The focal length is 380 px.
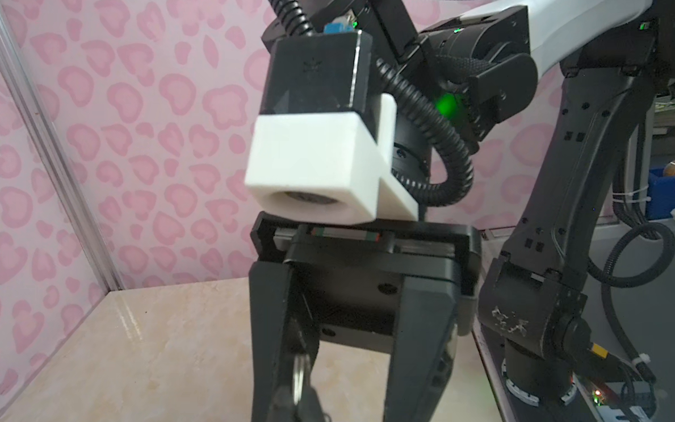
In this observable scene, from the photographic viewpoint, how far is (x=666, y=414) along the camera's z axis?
428mm

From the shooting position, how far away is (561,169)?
382mm

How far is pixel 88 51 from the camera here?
0.636 meters

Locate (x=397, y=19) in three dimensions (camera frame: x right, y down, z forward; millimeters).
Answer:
(30, -96, 204)

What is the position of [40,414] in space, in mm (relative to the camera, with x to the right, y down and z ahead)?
(-446, 285, 536)

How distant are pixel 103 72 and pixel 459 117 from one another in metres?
0.689

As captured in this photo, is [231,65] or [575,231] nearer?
[575,231]

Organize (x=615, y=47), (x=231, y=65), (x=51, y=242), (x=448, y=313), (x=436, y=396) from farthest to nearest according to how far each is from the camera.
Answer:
(x=51, y=242), (x=231, y=65), (x=615, y=47), (x=436, y=396), (x=448, y=313)

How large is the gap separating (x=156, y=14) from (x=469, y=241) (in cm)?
66.7

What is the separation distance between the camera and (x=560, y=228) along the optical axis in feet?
1.247

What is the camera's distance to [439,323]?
14.3cm

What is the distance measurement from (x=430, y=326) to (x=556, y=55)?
0.210 m

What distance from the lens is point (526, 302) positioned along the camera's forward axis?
1.291 ft

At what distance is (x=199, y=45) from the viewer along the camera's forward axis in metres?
0.633

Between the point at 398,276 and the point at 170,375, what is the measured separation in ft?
1.767

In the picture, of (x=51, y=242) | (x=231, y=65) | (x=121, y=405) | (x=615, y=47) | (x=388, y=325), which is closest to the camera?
(x=388, y=325)

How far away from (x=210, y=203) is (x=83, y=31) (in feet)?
1.221

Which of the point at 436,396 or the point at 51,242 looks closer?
the point at 436,396

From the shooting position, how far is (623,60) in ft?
1.135

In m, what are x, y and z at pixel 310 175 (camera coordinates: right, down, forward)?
(-0.008, -0.009, 0.097)

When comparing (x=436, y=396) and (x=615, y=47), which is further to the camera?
(x=615, y=47)

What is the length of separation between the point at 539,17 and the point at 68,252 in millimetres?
863

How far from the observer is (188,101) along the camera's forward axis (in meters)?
0.673
